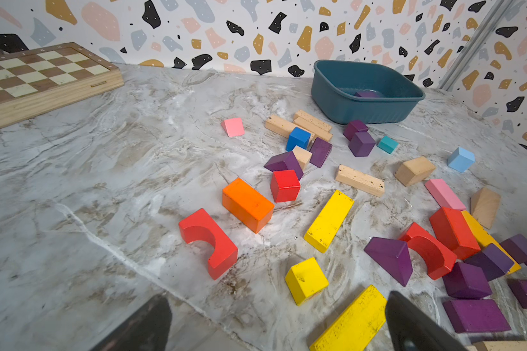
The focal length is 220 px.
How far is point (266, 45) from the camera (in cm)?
53.6
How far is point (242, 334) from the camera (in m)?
0.186
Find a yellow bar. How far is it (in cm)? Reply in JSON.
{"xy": [340, 344], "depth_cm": 18.3}
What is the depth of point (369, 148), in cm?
38.2
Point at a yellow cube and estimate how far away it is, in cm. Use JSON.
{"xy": [306, 279], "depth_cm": 19.9}
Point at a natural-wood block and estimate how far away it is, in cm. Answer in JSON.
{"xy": [415, 169], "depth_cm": 35.0}
